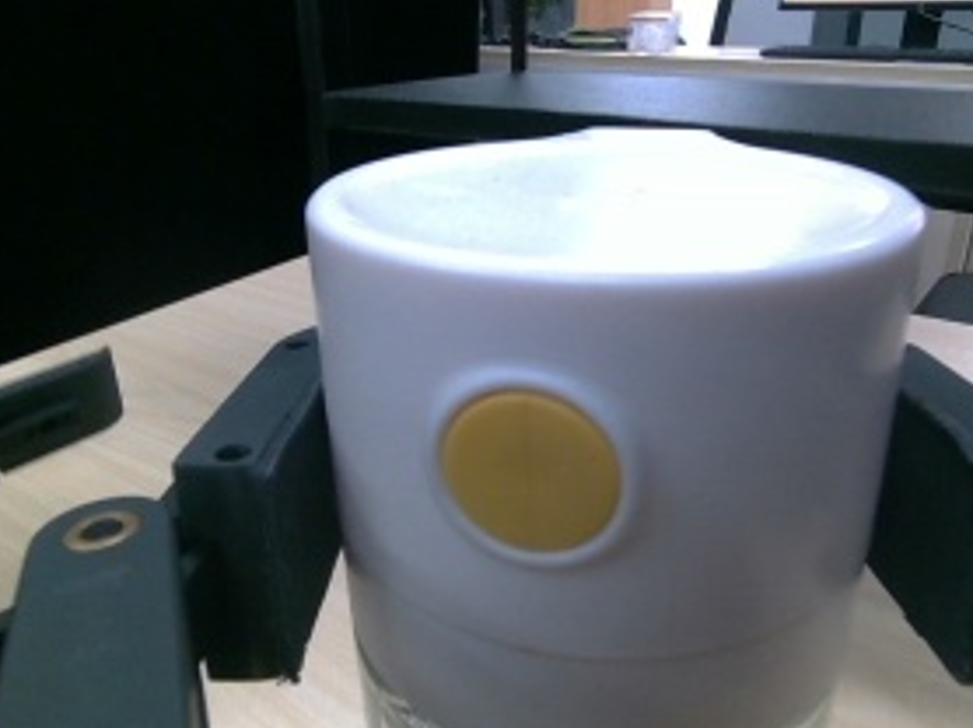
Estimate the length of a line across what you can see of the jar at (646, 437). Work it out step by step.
True size ≈ 5.2 cm
Opposite edges: (330, 437), (887, 437)
Size in pixels = 887 − 330 = 557 px
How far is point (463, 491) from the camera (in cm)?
6.2
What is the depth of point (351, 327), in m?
0.066
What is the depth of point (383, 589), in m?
0.073
